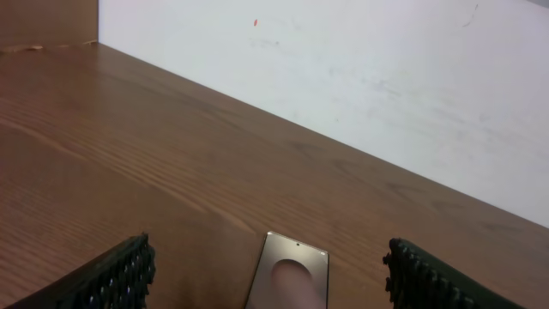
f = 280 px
What distance is point column 175, row 174 from the camera at (inches)? Digits only.
14.1
What's the additional depth of point column 512, row 197 compared with point column 329, row 251 (inches)? Digits only.
10.5
What is the direct line distance between the white wall near column 385, row 77 and point column 175, row 174 (inches)? Digits only.
16.9
Distance of point column 156, row 75 from camera < 11 in?
No.
